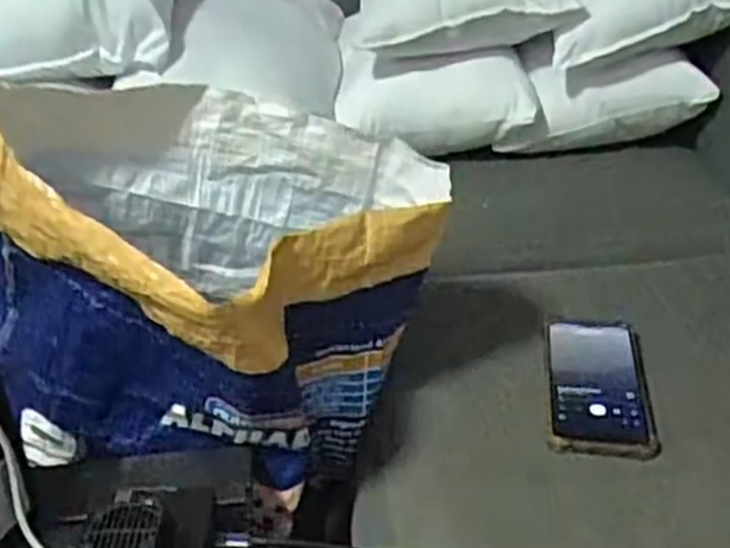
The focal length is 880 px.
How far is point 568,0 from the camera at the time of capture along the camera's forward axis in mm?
1048

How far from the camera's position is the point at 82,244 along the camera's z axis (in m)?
0.532

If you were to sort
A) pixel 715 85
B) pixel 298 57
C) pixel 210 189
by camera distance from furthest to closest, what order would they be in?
pixel 298 57, pixel 715 85, pixel 210 189

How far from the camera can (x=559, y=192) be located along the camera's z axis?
1.167 m

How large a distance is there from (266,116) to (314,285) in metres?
0.166

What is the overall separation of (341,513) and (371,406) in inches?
3.60

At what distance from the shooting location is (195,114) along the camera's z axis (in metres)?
0.709

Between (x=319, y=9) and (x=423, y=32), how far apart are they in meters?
0.351

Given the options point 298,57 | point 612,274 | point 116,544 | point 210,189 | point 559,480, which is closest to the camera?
point 116,544

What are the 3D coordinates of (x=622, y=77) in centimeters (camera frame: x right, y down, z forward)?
(31.9, -24.4, 108.7)

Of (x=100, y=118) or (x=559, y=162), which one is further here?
(x=559, y=162)

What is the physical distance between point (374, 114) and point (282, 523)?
625 millimetres

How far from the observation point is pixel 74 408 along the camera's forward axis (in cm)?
62.5

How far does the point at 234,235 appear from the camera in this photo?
771 millimetres

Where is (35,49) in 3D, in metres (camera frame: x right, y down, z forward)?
(-0.391, -0.266, 1.041)

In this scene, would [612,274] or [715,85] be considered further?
[715,85]

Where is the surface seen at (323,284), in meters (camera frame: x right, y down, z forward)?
(-0.030, 0.007, 0.626)

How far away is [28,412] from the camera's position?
64.1cm

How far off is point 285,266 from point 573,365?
30.4cm

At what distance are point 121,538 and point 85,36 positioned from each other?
69.7 centimetres

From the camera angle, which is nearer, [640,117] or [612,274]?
[612,274]

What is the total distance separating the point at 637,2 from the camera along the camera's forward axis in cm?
102.9

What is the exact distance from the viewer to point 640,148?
1157 mm
